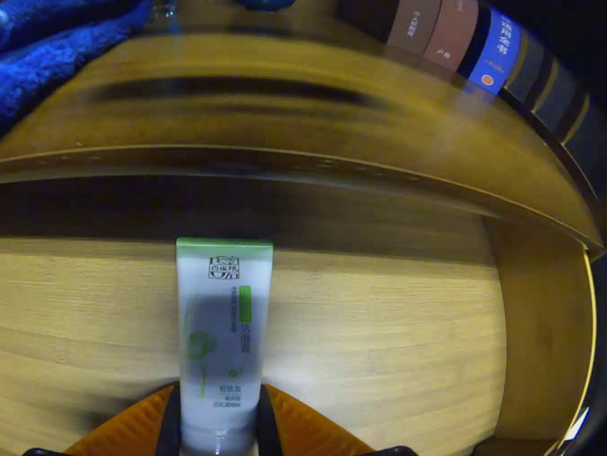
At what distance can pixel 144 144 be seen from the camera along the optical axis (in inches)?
2.45

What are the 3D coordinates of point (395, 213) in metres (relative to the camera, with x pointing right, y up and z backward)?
(0.070, 0.014, -0.218)

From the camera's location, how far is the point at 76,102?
6.8 cm

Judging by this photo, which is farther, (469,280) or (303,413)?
(469,280)

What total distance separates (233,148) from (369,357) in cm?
15.7

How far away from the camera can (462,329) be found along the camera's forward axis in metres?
0.194

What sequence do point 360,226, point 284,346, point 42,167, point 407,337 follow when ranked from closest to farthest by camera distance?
point 42,167 → point 284,346 → point 407,337 → point 360,226

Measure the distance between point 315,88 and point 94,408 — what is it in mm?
208

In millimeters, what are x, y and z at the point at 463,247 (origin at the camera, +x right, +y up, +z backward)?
(140, -12, -228)

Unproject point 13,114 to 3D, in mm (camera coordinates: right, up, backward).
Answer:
(-85, 50, -53)

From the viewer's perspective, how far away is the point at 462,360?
183 millimetres

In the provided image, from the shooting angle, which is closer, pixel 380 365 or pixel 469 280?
pixel 380 365

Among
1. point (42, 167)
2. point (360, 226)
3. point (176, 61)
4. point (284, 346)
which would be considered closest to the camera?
point (42, 167)

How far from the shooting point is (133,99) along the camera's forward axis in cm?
7.2

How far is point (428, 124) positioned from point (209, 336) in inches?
4.99

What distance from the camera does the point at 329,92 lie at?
0.305 feet

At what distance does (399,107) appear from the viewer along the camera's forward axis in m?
0.101

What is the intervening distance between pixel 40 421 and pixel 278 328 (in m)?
0.171

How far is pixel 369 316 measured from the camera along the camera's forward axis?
17.5 cm

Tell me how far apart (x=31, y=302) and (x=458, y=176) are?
231mm

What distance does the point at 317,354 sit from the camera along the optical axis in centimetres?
15.6

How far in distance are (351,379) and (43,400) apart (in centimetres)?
19.3

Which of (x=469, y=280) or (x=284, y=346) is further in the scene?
(x=469, y=280)
